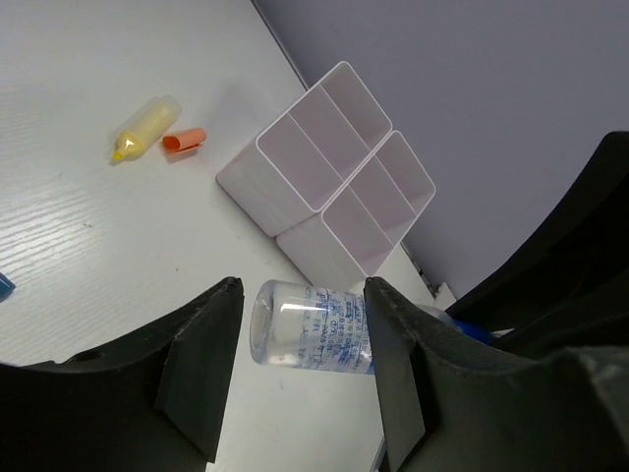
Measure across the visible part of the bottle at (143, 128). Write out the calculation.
Real span ~ 2.5 cm
Endpoints: (134, 120), (155, 140)
Span in the image = sqrt((155 - 134)**2 + (140 - 120)**2) = 29 px
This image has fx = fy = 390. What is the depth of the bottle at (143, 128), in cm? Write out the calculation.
Distance from the camera = focal length * real span / span in the image = 390 * 2.5 / 29 = 33.6 cm
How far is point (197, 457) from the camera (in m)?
0.095
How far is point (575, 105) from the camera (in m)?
0.524
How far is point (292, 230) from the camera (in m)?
0.404
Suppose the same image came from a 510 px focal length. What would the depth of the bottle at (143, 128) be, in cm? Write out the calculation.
Distance from the camera = focal length * real span / span in the image = 510 * 2.5 / 29 = 44.0 cm
